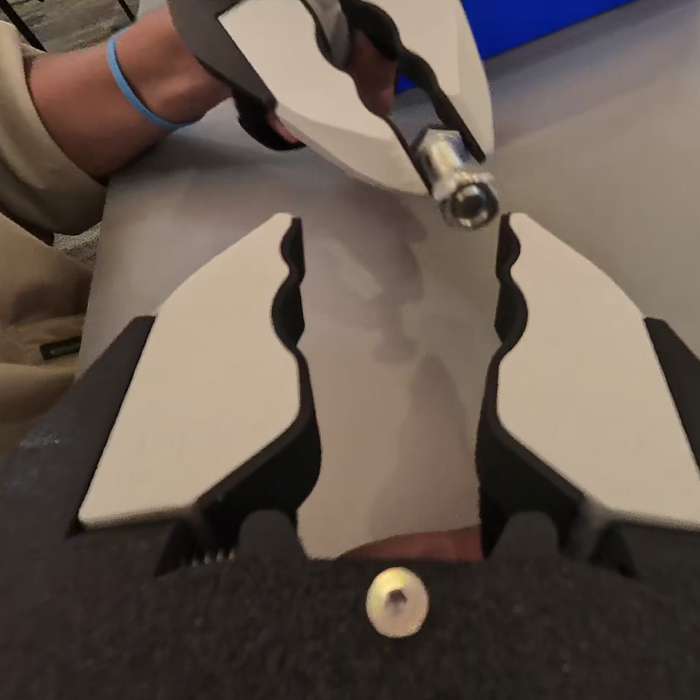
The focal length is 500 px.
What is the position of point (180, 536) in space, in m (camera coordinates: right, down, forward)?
(-0.019, 0.021, 0.068)

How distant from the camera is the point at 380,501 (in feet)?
0.679

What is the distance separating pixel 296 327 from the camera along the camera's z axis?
0.108 meters

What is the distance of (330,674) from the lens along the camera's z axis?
0.168 ft

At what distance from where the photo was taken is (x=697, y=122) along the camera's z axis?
0.789 ft

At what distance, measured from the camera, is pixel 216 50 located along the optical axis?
157 millimetres

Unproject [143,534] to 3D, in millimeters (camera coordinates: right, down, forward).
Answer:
(-23, 20, 67)

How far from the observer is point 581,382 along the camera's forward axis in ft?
0.252

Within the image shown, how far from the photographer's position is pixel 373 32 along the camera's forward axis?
0.159 m

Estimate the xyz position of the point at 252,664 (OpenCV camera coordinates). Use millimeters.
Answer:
(-8, 27, 53)

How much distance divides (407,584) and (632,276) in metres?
0.207

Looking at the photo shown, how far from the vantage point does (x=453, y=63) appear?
5.48 inches

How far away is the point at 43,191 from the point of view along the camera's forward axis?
1.177ft
